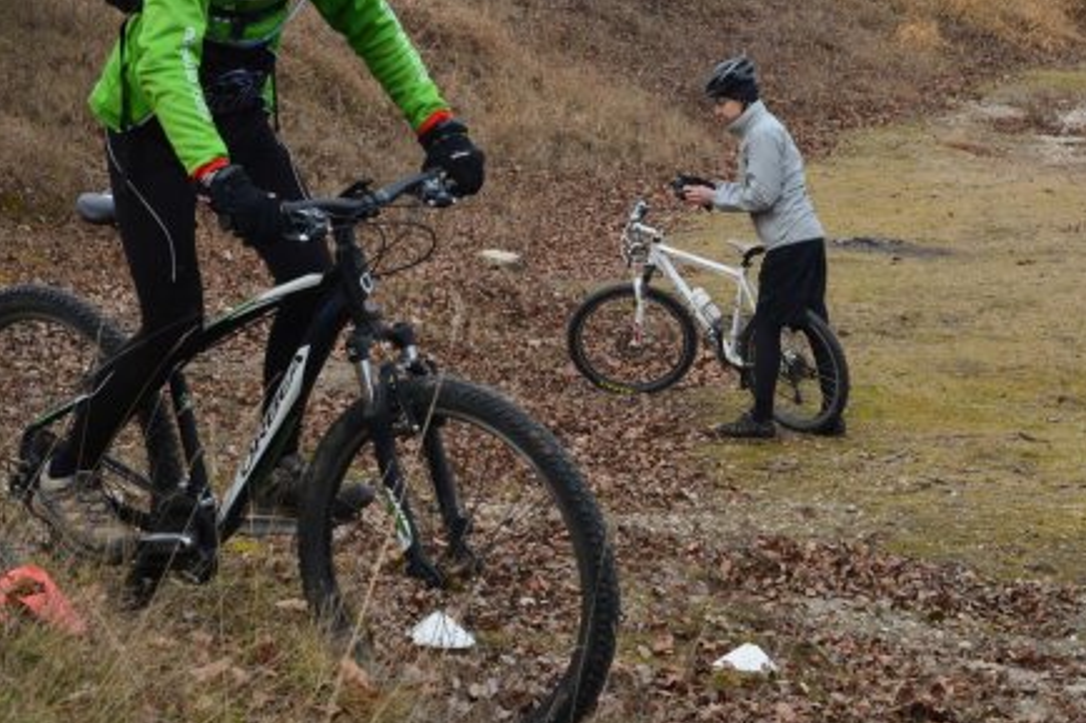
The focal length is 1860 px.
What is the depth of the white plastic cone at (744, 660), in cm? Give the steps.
Edge pixels: (716, 658), (776, 668)
Real size ≈ 20.3 cm
Size in pixels = √((776 - 716)² + (668 - 658)²) = 61 px
Depth = focal length · real size / size in pixels = 1860 · 20.3 / 61 = 619.0 cm
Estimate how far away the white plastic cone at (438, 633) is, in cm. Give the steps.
Edge pixels: (408, 637), (475, 637)
Real size ≈ 17.7 cm
Size in pixels = 475 - 408 = 67 px
Depth = focal length · real size / size in pixels = 1860 · 17.7 / 67 = 491.4 cm
